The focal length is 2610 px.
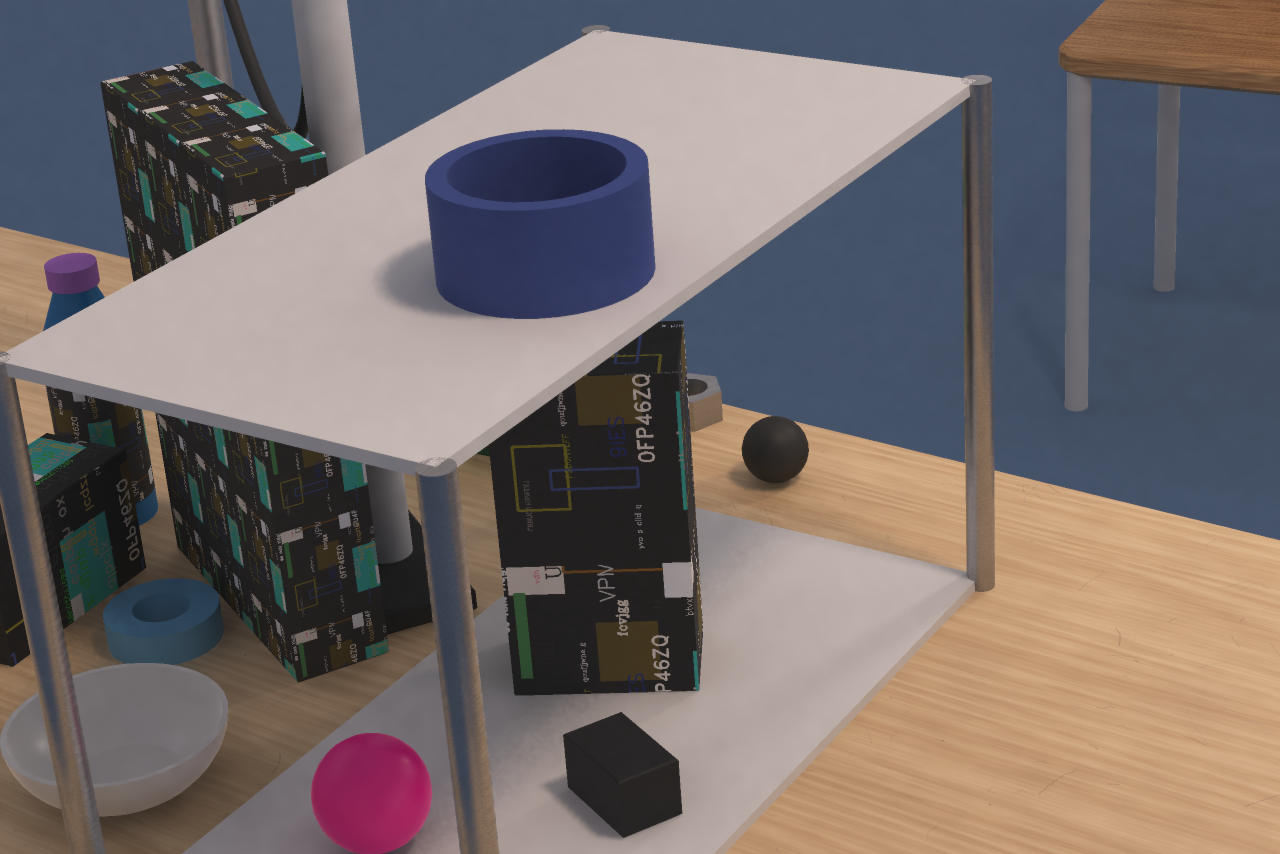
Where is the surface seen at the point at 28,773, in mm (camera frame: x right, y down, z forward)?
(-295, 167, 1256)

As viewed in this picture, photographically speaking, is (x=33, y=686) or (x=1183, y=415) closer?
(x=33, y=686)

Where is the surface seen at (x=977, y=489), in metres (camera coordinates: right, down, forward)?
(0.181, 0.033, 1.394)

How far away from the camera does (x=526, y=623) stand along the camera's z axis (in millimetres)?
1326

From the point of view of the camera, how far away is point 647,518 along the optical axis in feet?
4.248

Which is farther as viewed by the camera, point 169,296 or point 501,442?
point 501,442

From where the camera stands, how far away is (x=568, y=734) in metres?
1.253

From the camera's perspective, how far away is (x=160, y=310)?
1.107 m

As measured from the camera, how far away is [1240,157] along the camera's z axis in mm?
3906

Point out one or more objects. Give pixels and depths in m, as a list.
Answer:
- block (623,774): 1.219 m
- ball (775,449): 1.526 m

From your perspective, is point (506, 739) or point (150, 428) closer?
point (506, 739)

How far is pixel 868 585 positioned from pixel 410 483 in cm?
31.2

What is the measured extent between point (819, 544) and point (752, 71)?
28.6 cm

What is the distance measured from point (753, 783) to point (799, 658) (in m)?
0.116

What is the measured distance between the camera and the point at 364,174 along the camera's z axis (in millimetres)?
1237

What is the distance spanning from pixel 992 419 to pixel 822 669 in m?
0.161

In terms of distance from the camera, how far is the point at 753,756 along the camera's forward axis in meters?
1.283

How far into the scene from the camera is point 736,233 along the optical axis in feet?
3.743
